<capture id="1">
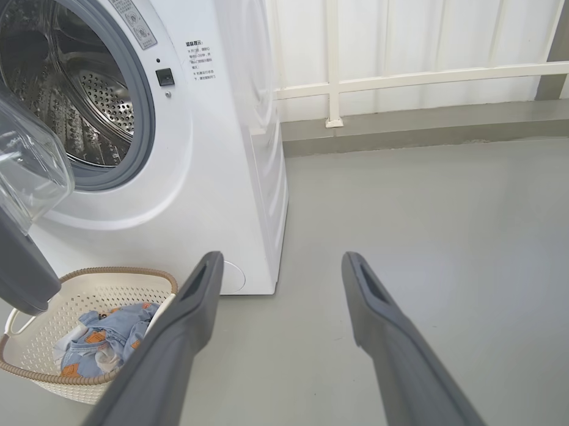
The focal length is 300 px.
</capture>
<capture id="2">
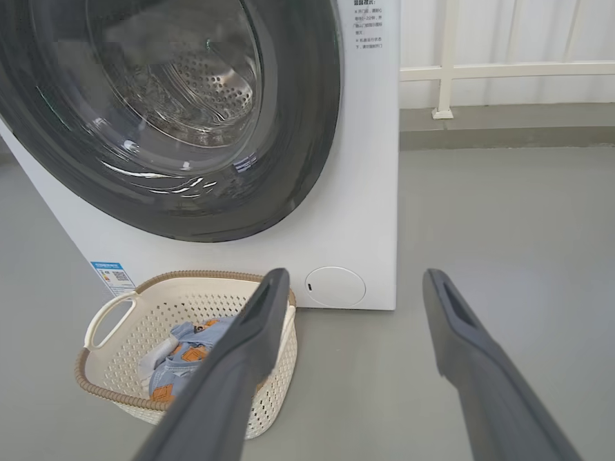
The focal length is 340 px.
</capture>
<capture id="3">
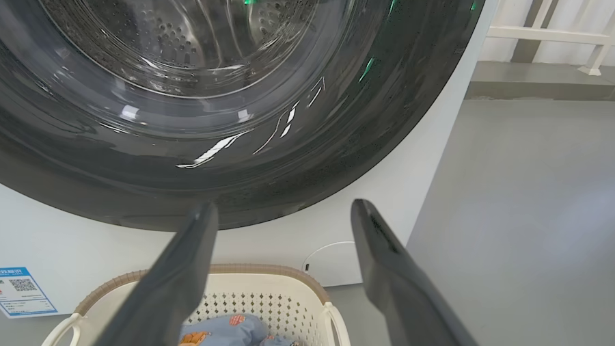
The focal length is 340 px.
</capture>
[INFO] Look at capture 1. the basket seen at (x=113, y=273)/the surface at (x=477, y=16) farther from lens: surface at (x=477, y=16)
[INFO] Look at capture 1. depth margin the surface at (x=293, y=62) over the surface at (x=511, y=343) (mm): 613
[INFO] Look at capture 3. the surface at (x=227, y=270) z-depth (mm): 429
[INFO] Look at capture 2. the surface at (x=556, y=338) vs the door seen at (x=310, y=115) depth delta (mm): 161
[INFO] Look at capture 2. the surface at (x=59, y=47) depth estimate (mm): 438
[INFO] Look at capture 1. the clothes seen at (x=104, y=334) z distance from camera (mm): 518
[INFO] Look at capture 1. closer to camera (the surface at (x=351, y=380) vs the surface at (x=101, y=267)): surface at (x=351, y=380)
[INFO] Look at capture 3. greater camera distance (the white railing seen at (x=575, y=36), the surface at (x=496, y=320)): white railing seen at (x=575, y=36)
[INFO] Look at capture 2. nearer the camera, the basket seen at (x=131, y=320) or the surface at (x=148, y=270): basket seen at (x=131, y=320)
